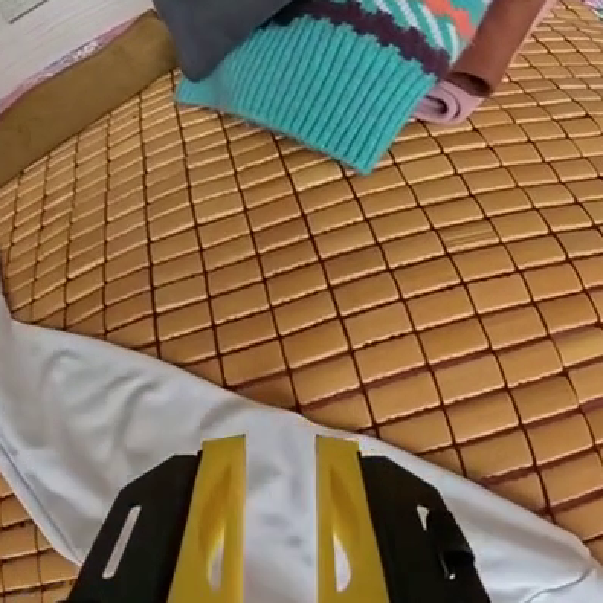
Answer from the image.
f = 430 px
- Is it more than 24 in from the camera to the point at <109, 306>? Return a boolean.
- false
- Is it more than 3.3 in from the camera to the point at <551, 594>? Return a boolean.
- true
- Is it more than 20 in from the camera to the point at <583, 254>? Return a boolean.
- false
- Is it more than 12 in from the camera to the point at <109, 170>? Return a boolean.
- true
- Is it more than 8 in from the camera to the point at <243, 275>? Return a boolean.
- true
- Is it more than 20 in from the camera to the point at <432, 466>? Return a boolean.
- false
